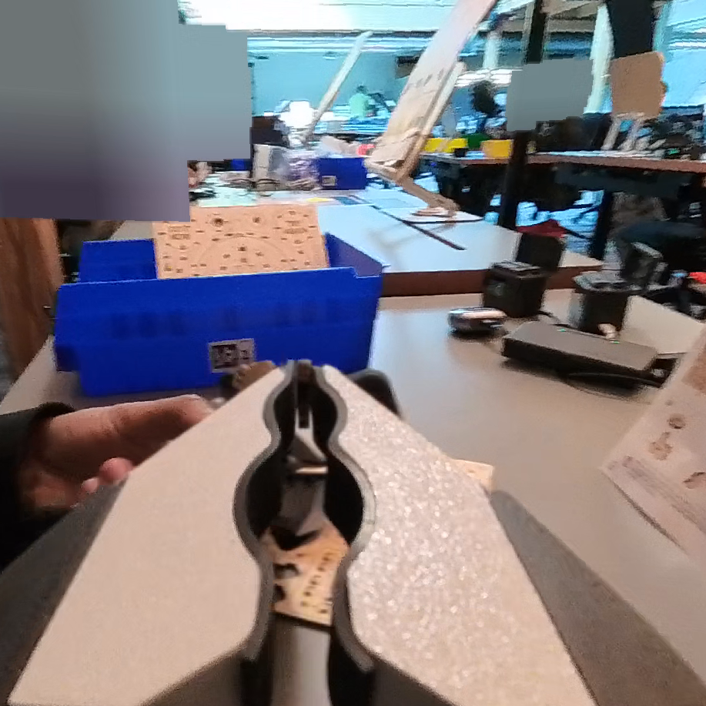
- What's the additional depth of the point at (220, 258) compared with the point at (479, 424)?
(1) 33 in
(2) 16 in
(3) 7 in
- 3
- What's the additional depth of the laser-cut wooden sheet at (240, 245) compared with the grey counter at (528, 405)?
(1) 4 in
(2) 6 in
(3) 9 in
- 2
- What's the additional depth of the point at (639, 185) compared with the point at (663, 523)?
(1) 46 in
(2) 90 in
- 2
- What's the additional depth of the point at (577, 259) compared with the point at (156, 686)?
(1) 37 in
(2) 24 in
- 1
